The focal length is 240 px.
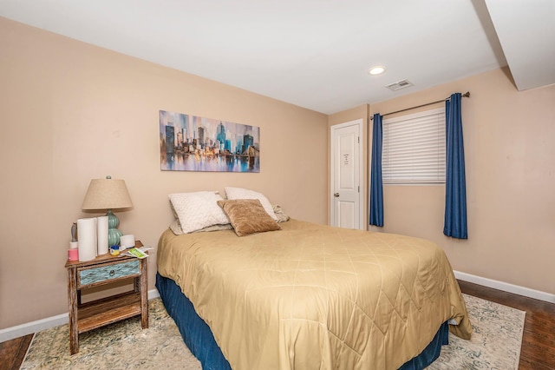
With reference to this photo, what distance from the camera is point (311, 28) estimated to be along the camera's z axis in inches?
76.4

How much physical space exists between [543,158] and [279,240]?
278 cm

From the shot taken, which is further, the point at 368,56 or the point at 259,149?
the point at 259,149

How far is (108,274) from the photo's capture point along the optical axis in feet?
5.91

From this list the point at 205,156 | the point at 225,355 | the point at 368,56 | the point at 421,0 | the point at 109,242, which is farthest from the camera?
the point at 205,156

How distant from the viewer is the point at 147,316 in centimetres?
196

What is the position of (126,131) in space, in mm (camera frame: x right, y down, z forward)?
(-1440, -508, 2326)

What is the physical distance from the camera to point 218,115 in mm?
2918

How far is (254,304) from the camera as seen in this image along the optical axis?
1.04 metres

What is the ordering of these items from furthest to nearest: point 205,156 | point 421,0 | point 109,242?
point 205,156 → point 109,242 → point 421,0

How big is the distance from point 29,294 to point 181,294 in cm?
122

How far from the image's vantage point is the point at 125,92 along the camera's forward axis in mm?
2322

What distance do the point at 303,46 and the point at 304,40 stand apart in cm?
9

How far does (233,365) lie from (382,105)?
3.68 m

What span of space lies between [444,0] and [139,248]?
9.52 ft

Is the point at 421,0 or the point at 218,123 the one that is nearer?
the point at 421,0

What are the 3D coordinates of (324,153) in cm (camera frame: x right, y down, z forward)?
(81, -54, 420)

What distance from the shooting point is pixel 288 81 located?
292cm

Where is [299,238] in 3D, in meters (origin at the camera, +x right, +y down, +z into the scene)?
(0.18, 0.44, 2.01)

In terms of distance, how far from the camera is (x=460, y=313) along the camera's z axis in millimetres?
1708

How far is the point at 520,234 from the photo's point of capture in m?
2.58

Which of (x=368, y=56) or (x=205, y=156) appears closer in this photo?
(x=368, y=56)

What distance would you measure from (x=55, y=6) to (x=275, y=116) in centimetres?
236
